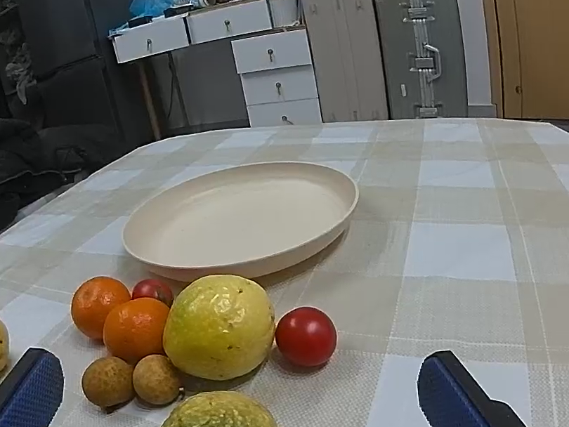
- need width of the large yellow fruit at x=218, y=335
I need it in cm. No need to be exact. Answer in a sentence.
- The real width of the large yellow fruit at x=218, y=335 is roughly 5 cm.
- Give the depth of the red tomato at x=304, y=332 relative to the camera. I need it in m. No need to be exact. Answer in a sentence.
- The camera is separated from the red tomato at x=304, y=332 by 0.20 m.
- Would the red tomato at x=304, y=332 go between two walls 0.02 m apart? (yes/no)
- no
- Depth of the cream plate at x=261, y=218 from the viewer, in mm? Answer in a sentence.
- Relative to the camera, the cream plate at x=261, y=218 sits at a depth of 382 mm.
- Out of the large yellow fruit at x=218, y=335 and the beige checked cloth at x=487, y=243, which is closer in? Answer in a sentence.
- From the camera's viewpoint, the closer of the large yellow fruit at x=218, y=335 and the beige checked cloth at x=487, y=243 is the large yellow fruit.
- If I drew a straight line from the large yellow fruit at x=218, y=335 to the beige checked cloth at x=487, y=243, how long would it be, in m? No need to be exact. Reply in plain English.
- Straight-line distance, the large yellow fruit at x=218, y=335 to the beige checked cloth at x=487, y=243: 0.21 m.
